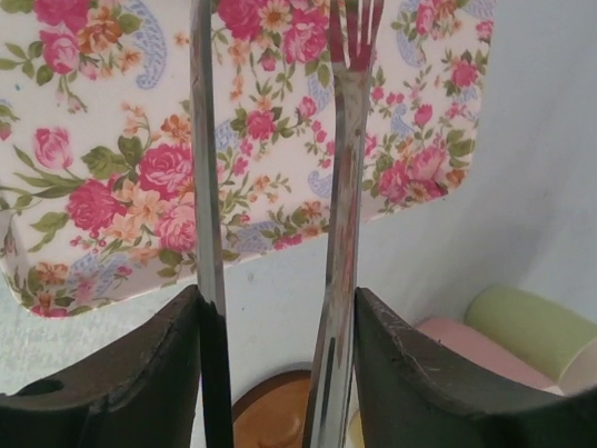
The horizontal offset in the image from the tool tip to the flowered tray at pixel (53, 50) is 4 inches to the left.
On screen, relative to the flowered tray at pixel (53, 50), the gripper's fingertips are lower.
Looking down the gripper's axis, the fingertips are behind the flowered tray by 4 inches.
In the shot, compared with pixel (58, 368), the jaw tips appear higher.
